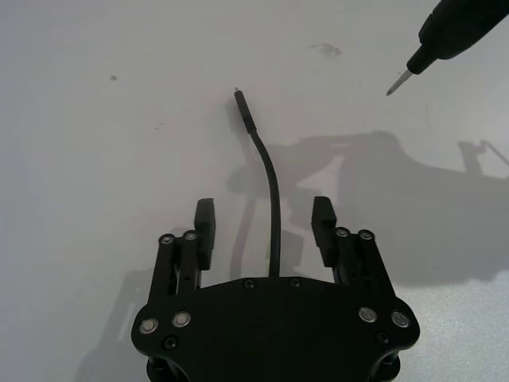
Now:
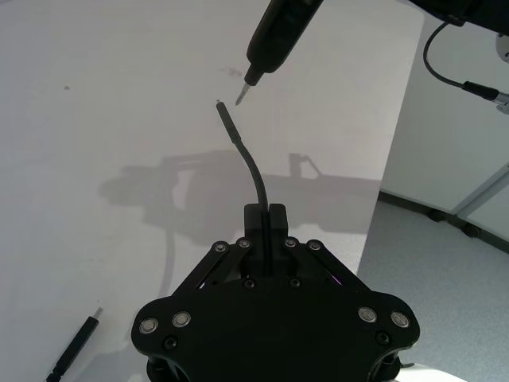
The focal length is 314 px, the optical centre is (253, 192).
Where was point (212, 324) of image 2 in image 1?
on the gripper
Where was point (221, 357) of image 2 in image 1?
on the gripper
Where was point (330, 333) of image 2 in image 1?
on the gripper
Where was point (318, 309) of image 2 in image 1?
on the gripper
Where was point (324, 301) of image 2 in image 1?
on the gripper
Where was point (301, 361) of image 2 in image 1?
on the gripper
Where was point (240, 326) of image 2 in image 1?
on the gripper
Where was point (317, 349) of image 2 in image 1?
on the gripper
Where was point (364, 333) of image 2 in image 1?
on the gripper
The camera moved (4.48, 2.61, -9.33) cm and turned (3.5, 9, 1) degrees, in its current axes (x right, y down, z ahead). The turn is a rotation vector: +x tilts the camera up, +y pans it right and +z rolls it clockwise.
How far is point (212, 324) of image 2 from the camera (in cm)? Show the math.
In image 1: it moves with the camera, so can't triangulate
Depth by eye ≈ 9.8 cm
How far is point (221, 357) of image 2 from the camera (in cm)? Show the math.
In image 1: it moves with the camera, so can't triangulate
Depth by eye ≈ 8.8 cm
